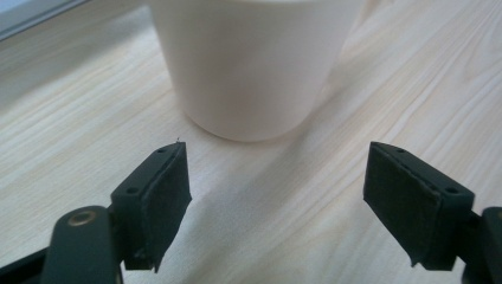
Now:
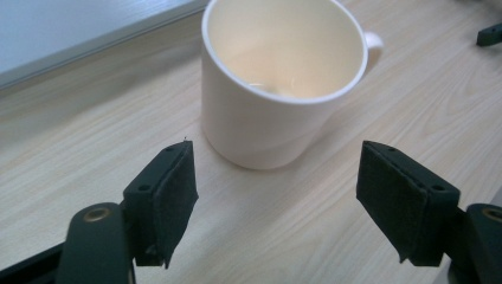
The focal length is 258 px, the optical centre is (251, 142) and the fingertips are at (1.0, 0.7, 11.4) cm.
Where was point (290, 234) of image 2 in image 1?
[304, 222]
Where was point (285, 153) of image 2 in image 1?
[285, 121]
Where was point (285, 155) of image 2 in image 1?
[286, 123]
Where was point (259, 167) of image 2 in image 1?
[255, 139]
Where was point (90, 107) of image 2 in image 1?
[37, 86]
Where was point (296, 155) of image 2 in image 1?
[300, 120]
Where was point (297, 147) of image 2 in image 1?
[299, 113]
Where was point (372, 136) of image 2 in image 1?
[397, 89]
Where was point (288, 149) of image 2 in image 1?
[287, 117]
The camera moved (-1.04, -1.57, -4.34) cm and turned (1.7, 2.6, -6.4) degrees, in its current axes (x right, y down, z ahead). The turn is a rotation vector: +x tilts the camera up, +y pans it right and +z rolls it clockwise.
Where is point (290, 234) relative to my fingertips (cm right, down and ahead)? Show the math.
In image 1: (304, 222)
Lens distortion: small
Corrected for the turn = (304, 222) rotated by (-1.7, -2.6, 6.4) degrees = (283, 235)
Disparity in x = 283 - 290 = -7 px, too small to triangulate
Estimated depth ~ 17.4 cm
Right of the camera = (x - centre x) * depth / focal length = (290 - 251) * 17.4 / 258 = 2.6 cm
Down from the camera = (y - centre y) * depth / focal length = (234 - 142) * 17.4 / 258 = 6.2 cm
From the fingertips = (right, down, depth) - fingertips = (2.6, 6.2, 17.4) - (1.0, 0.7, 11.4) = (1.6, 5.5, 6.0) cm
Is that point where the fingertips would close? no
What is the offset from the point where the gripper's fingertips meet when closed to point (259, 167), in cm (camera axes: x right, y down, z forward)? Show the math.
In image 1: (255, 139)
Lens distortion: small
Corrected for the turn = (255, 139) rotated by (-1.7, -2.6, 6.4) degrees = (243, 146)
Disparity in y = 146 - 167 = -21 px
Pixels from centre = 146 - 142 = 4 px
Depth = (focal length * move down - pixels from centre * move ahead) / disparity = (258 * (-1.57) - 4 * (-4.34)) / (-21) = (-405.06 - (-17.36)) / (-21) = -387.7 / (-21) = 18.5 cm
Right of the camera = (x - centre x) * depth / focal length = (259 - 251) * 18.5 / 258 = 0.6 cm
Down from the camera = (y - centre y) * depth / focal length = (167 - 142) * 18.5 / 258 = 1.8 cm
From the fingertips = (right, down, depth) - fingertips = (0.6, 1.8, 18.5) - (1.0, 0.7, 11.4) = (-0.4, 1.1, 7.1) cm
Is that point where the fingertips would close? no
